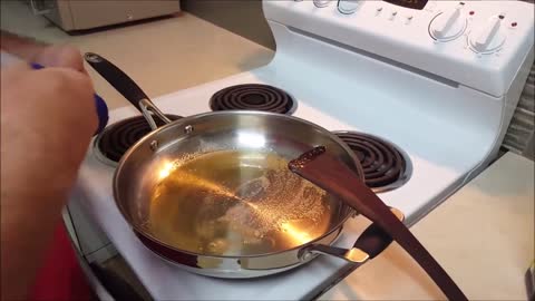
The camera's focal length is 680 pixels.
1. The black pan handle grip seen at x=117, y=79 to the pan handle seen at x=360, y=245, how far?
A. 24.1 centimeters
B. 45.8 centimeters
B.
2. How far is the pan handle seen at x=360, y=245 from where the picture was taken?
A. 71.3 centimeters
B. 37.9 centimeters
A.
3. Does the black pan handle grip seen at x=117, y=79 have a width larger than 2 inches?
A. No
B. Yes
A.
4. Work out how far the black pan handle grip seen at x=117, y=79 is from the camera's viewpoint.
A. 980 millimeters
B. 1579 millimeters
A.
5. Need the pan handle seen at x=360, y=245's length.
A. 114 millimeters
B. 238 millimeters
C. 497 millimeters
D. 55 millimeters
A.
